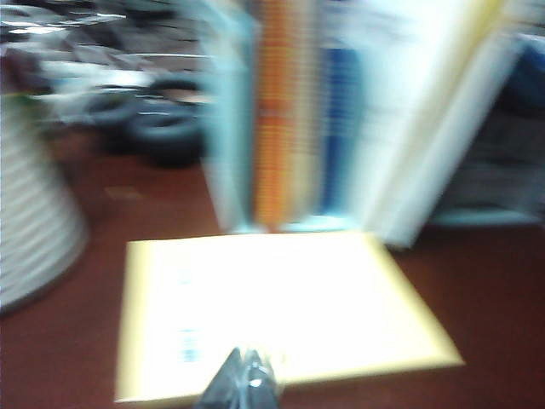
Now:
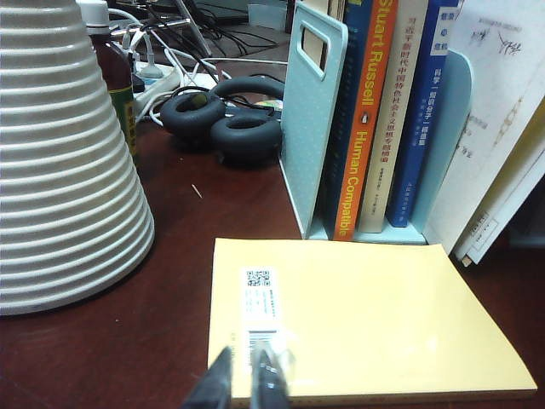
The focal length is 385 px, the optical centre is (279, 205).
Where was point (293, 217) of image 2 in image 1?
[216, 213]
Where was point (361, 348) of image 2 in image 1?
[281, 332]
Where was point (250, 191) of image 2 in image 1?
[174, 190]
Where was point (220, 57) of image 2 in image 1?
[140, 52]
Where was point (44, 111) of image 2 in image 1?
out of view
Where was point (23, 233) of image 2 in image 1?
out of view
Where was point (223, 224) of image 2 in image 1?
[145, 227]
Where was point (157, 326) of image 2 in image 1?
[75, 339]
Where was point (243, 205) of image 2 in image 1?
[166, 206]
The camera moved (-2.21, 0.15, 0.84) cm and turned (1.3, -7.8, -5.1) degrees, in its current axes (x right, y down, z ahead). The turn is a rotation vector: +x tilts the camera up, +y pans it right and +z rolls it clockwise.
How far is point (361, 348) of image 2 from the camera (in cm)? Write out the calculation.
Same point in image 1: (281, 332)
Lens distortion: small
With the camera's turn undone = (281, 332) rotated by (-1.3, 7.8, 5.1) degrees = (322, 345)
Disparity in x = 322 - 361 = -39 px
Pixels from centre = 322 - 279 = 43 px
Depth = (focal length * move right - pixels from centre * move ahead) / disparity = (385 * (-2.21) - 43 * 0.84) / (-39) = (-850.85 - 36.12) / (-39) = -886.97 / (-39) = 22.7 cm
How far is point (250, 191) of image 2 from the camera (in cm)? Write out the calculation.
Same point in image 1: (174, 190)
Lens distortion: small
With the camera's turn undone = (174, 190) rotated by (-1.3, 7.8, 5.1) degrees = (230, 192)
Disparity in x = 230 - 250 = -20 px
Pixels from centre = 230 - 279 = -49 px
Depth = (focal length * move right - pixels from centre * move ahead) / disparity = (385 * (-2.21) - (-49) * 0.84) / (-20) = (-850.85 - (-41.16)) / (-20) = -809.69 / (-20) = 40.5 cm
